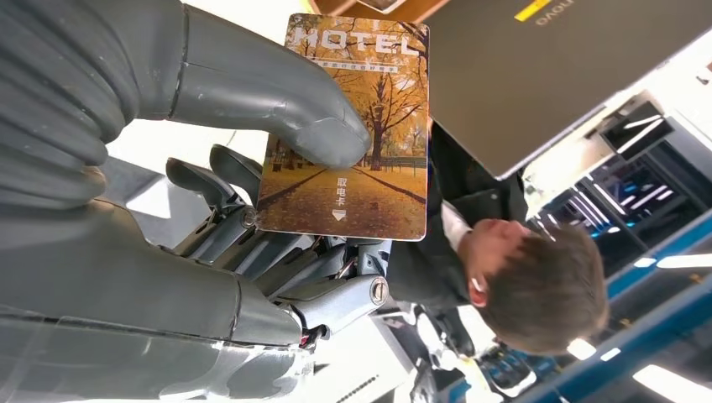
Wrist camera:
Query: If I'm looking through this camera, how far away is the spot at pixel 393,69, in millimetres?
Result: I'd estimate 130 millimetres.
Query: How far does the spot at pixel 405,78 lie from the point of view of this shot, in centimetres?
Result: 12.9 centimetres.
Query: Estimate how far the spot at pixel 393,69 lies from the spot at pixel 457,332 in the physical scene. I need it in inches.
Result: That's roughly 74.3 inches.
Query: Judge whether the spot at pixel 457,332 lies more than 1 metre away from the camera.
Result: yes
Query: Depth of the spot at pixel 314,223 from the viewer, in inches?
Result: The spot at pixel 314,223 sits about 4.7 inches away.
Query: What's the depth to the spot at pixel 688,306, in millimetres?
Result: The spot at pixel 688,306 sits about 3028 millimetres away.
